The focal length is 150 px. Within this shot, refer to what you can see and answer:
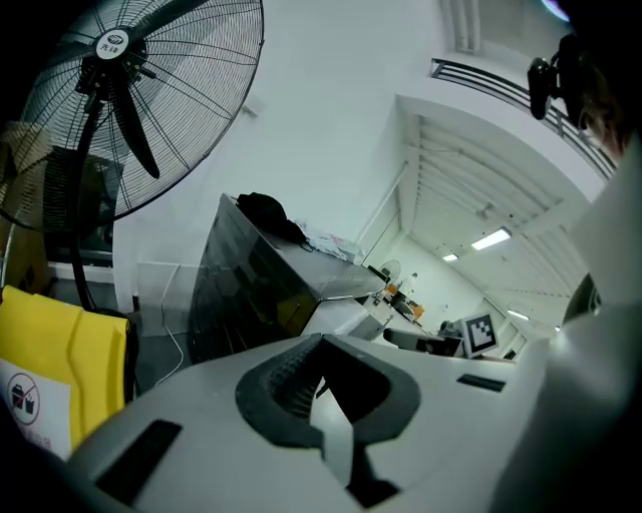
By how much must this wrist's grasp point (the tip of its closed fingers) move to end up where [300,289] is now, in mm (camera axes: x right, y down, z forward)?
(-35, -12, 103)

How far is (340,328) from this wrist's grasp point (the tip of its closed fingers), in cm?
12.3

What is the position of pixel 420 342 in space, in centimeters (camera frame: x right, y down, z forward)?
(16.6, 13.5, 20.4)

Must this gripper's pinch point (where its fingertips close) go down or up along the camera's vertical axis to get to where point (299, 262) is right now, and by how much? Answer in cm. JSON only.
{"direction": "up", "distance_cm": 5.0}

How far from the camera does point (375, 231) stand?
3.106 meters

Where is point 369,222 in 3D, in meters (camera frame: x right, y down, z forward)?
(0.736, -0.547, 2.128)

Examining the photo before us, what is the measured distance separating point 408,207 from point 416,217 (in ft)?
1.902

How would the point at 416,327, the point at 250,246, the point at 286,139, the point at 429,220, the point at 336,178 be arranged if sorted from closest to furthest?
the point at 250,246
the point at 286,139
the point at 336,178
the point at 429,220
the point at 416,327

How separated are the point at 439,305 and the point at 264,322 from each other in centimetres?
565.7

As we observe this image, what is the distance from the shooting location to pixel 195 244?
662 mm

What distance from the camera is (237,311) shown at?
30.2cm

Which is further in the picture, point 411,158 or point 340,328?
point 411,158

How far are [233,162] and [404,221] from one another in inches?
185.49

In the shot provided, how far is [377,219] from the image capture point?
109.34 inches

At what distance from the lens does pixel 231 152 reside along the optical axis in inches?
21.92

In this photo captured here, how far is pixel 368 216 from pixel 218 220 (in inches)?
79.42

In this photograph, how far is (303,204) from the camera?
1.083m

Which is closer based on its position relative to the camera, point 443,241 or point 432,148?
point 432,148

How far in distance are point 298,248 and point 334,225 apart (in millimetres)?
1273

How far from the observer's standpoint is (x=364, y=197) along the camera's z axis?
1.674 metres

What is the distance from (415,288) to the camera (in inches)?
175.53

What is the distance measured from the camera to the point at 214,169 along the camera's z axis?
1.799 feet

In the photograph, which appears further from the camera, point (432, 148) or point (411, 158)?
point (411, 158)

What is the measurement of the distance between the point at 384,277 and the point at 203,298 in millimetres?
2314

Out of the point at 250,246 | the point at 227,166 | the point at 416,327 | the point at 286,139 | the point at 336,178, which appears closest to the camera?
the point at 250,246

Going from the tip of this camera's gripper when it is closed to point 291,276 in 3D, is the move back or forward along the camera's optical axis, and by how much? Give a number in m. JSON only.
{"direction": "forward", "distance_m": 0.114}

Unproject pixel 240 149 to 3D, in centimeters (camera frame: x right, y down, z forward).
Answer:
(-37.5, -52.4, 57.5)
